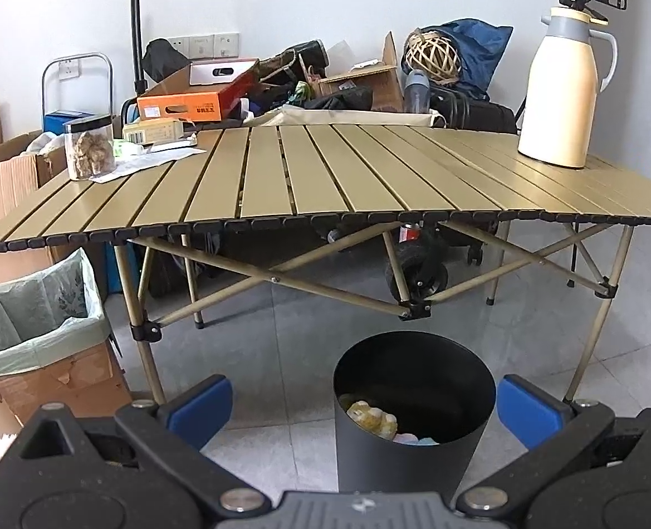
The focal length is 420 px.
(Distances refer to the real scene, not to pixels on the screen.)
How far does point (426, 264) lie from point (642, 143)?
7.291ft

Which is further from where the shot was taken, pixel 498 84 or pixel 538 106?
pixel 498 84

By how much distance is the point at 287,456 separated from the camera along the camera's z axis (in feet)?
2.374

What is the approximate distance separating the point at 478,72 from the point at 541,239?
763mm

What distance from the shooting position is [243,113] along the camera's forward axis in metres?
1.006

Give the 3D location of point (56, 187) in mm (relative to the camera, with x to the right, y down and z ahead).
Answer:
(-433, -124, 557)

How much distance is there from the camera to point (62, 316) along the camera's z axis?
677mm

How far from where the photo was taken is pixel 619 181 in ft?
2.110

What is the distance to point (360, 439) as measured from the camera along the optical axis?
0.466m

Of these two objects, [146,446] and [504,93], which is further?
[504,93]

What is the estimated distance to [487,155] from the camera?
717mm

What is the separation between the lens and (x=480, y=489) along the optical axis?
5.9 centimetres

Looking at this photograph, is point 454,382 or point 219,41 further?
point 219,41

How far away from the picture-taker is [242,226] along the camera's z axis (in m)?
0.420

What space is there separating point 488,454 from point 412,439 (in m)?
0.198

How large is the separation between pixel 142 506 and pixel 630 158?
10.224 ft

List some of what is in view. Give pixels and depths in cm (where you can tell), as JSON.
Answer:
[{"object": "cream thermos jug", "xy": [564, 88], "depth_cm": 62.6}, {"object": "black round bin", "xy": [414, 434], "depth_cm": 68.8}, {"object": "slatted tan table", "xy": [369, 177], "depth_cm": 55.0}, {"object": "lined cardboard box", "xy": [52, 328]}]

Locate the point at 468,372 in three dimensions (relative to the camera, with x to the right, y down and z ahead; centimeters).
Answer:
(21.0, 16.0, 57.5)
